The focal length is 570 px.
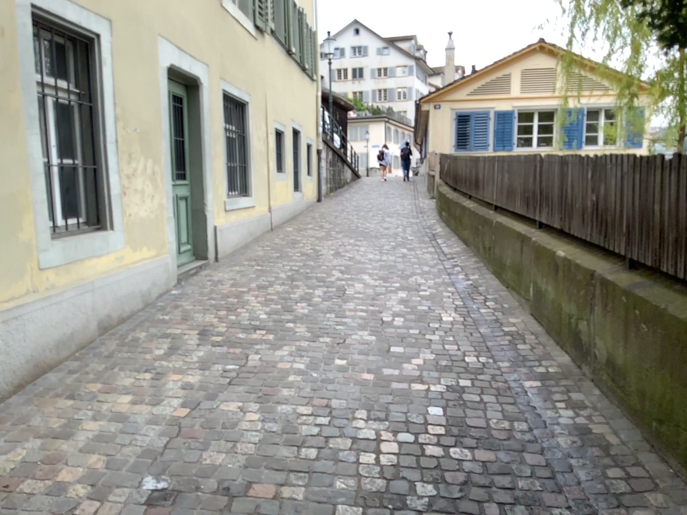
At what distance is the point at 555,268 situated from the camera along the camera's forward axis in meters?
4.08

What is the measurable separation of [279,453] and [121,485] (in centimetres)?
70

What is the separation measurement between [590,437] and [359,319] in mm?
2213

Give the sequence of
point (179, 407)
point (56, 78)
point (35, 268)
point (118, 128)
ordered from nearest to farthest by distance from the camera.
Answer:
point (179, 407), point (35, 268), point (56, 78), point (118, 128)

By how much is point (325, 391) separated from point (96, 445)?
125cm

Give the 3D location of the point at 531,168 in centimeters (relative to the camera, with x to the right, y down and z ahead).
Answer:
(163, -75, 477)

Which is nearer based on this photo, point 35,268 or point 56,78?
point 35,268

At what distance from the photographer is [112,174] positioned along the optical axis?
4301mm

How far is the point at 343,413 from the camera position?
3064 mm

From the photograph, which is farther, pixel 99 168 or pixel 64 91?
pixel 99 168

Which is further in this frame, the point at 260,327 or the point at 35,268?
the point at 260,327

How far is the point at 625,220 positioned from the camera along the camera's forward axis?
3137 millimetres

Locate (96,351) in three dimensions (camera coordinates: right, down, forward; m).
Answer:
(-1.63, 0.63, 3.82)

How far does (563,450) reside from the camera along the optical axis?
107 inches

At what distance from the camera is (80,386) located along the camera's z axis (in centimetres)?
328

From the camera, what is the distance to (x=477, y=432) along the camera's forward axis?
291cm

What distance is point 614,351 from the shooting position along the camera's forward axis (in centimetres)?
310

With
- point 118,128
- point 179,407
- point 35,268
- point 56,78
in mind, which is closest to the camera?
point 179,407

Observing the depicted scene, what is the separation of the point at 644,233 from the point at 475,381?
4.30 feet

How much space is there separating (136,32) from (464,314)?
365 cm

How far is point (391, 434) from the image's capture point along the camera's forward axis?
112 inches

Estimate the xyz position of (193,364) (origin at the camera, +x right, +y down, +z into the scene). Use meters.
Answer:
(-0.93, 0.69, 3.66)

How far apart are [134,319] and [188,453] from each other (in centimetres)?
219
